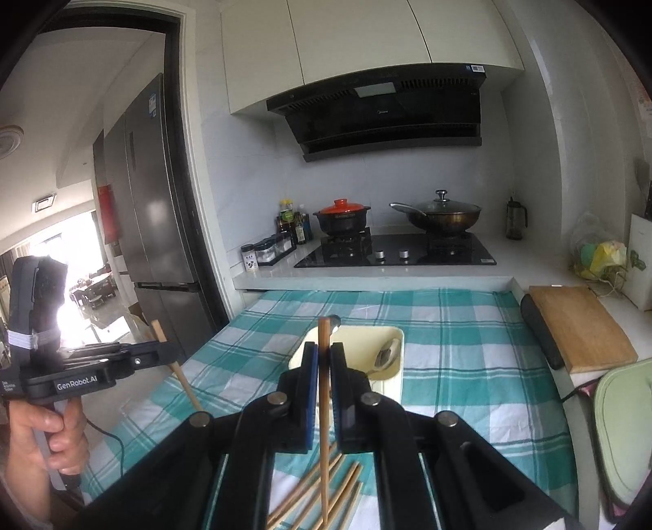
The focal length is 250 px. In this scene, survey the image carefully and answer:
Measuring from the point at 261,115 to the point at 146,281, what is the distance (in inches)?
45.19

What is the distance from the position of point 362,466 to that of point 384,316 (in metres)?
0.413

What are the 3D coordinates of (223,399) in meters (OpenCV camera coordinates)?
(-0.203, 0.242, 0.449)

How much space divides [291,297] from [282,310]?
0.074 metres

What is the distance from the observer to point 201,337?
1172 mm

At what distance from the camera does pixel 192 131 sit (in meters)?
0.716

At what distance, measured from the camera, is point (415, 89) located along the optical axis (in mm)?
734

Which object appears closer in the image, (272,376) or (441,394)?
(441,394)

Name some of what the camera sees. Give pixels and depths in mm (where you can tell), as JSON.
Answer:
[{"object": "fridge", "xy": [159, 228], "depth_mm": 987}, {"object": "wooden cutting board", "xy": [583, 326]}, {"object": "holder", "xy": [391, 383], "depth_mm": 293}, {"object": "green mat", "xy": [624, 428]}]

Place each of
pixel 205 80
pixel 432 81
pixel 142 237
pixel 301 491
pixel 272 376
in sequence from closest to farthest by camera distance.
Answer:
pixel 301 491 < pixel 272 376 < pixel 432 81 < pixel 205 80 < pixel 142 237

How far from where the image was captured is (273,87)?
2.563 ft

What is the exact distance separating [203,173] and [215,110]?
1.059 ft

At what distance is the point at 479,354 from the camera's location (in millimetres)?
432

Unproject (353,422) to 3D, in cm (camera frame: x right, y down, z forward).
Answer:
(1.0, 4.3, 6.8)

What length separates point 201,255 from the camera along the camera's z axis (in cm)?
91.5

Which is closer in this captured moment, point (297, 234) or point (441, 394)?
point (441, 394)

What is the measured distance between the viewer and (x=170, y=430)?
1.197ft

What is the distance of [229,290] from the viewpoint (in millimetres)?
974
